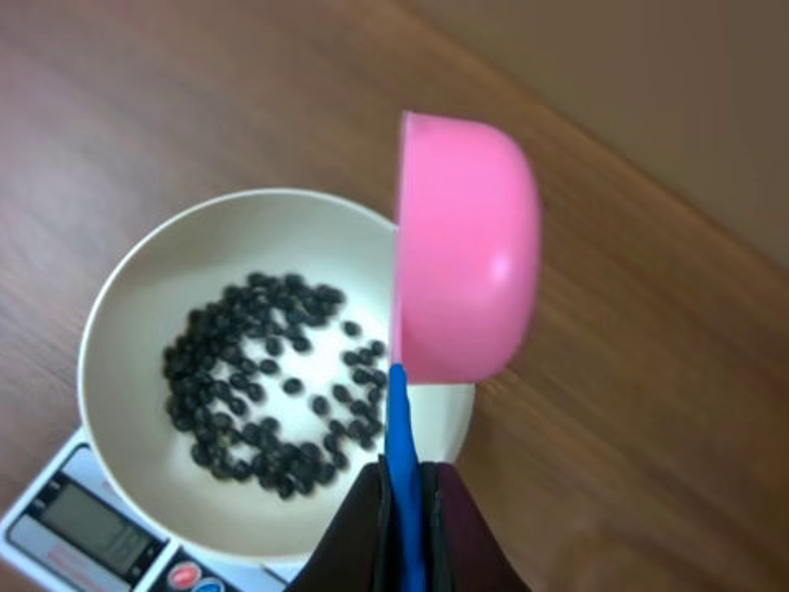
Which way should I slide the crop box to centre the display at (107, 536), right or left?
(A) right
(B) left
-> B
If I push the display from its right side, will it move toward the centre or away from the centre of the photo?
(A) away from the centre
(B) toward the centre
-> A
